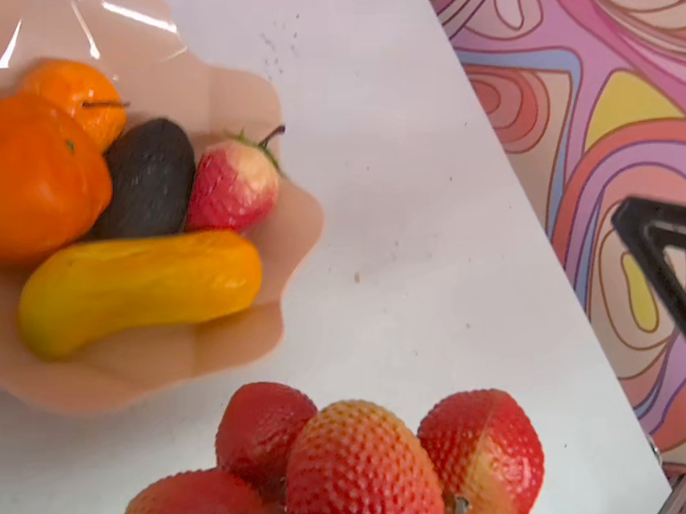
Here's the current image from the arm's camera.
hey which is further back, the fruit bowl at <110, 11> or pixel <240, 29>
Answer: pixel <240, 29>
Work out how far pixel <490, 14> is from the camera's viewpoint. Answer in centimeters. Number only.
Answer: 74.9
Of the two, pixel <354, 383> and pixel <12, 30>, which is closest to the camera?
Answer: pixel <12, 30>
